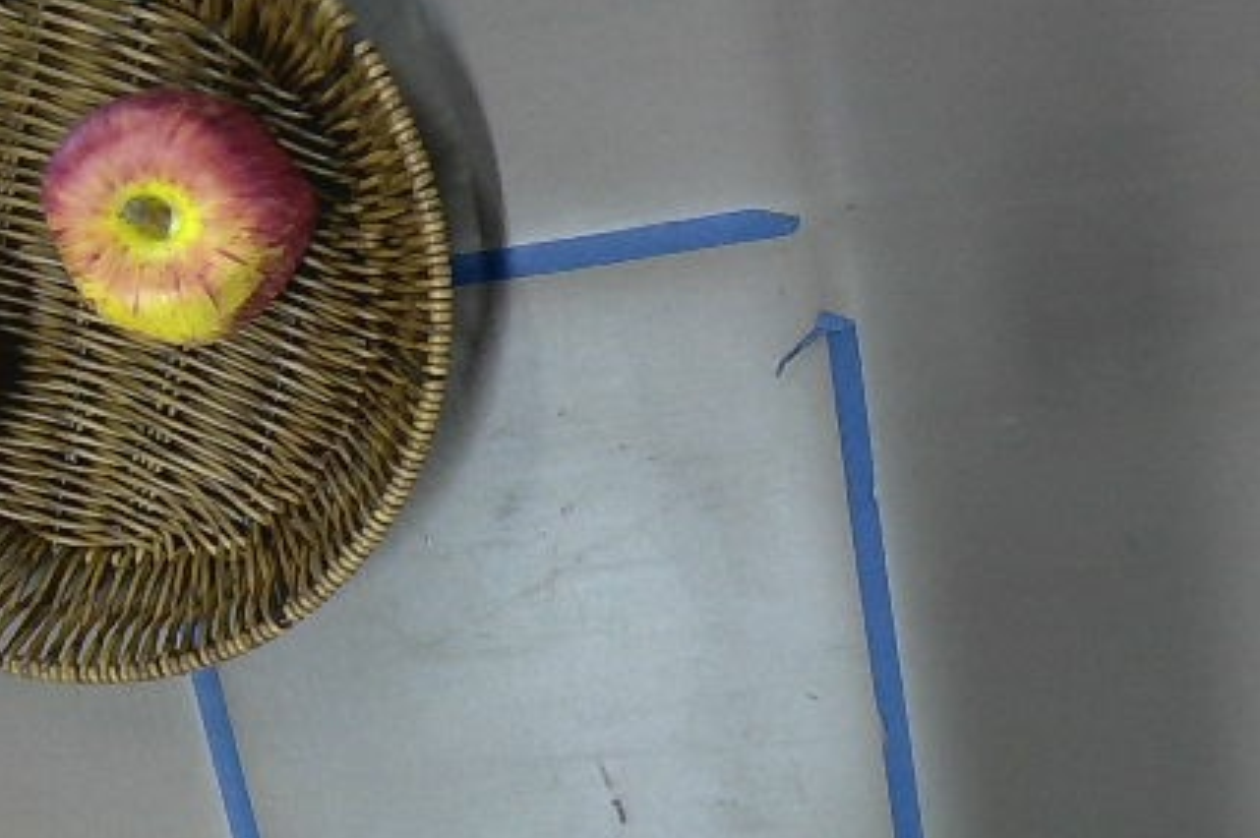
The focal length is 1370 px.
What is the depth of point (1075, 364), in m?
0.44
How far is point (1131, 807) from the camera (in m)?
0.47
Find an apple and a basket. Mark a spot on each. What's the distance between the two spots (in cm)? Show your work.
Apple: at (181, 210), depth ~ 37.1 cm
Basket: at (154, 506), depth ~ 45.1 cm
Difference in the image plane ~ 8.9 cm
Depth difference = 45.1 - 37.1 = 8.0 cm
Straight-line distance = sqrt(difference in the image plane**2 + depth difference**2) = sqrt(8.9**2 + 8.0**2) = 12.0 cm
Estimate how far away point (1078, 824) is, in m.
0.47
